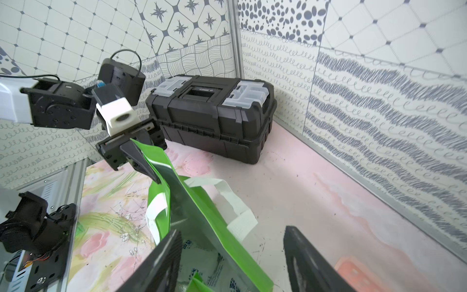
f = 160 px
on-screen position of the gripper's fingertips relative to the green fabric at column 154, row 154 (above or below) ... Below.
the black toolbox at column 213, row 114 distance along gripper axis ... 362 millimetres.
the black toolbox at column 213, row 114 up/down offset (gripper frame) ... Down: 44 millimetres.
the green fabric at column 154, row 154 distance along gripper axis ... 133 millimetres.
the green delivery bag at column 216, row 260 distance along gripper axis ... 143 millimetres.
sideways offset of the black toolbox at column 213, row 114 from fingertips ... Left: 52 millimetres.
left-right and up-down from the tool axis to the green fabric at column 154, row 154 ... Left: 108 millimetres / down: 28 millimetres.
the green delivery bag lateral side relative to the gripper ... Left.
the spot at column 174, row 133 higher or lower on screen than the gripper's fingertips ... Higher.
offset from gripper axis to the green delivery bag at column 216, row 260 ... Left: 33 millimetres / down: 273 millimetres.
